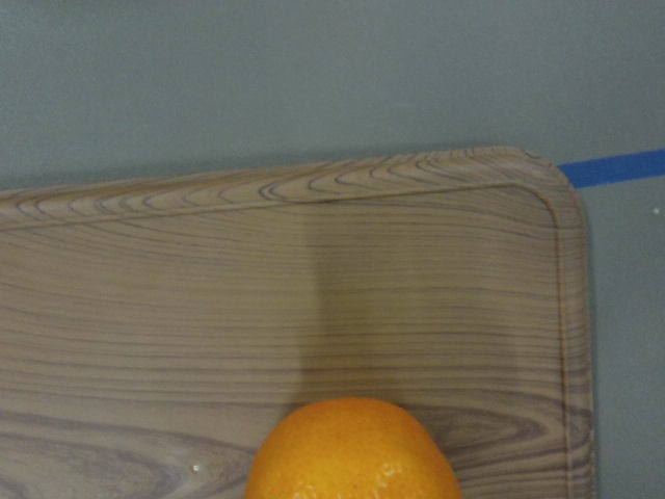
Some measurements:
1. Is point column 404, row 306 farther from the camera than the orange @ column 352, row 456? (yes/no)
Yes
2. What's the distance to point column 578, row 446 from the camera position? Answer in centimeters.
17.1 cm
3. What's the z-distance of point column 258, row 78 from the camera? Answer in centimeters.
17.5 cm
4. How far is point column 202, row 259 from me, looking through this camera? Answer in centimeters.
16.9 cm
